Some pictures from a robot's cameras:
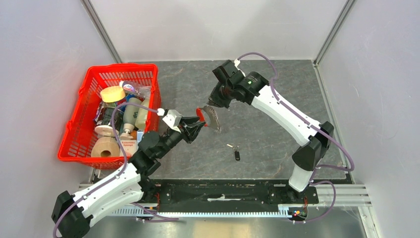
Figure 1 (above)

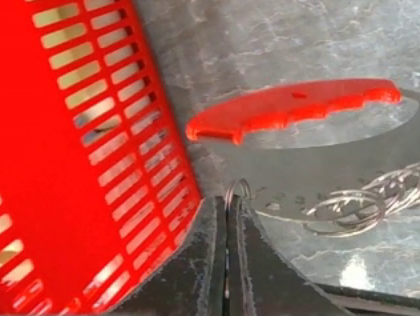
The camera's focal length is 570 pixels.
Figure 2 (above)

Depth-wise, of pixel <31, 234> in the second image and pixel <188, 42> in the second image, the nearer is pixel <31, 234> in the second image.
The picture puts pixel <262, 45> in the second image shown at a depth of 42.1cm.
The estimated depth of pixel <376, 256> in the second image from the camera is 44.7cm.
